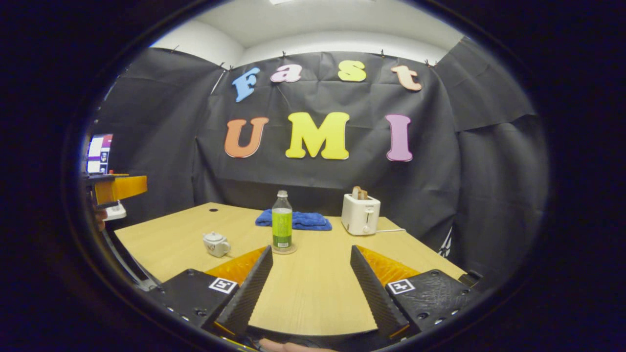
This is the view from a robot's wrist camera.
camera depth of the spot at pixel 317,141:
0.868 m
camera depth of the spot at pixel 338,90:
0.872 m
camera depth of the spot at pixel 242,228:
0.598 m
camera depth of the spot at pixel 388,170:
0.790 m
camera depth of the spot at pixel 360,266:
0.111 m
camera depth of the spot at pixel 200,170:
0.958 m
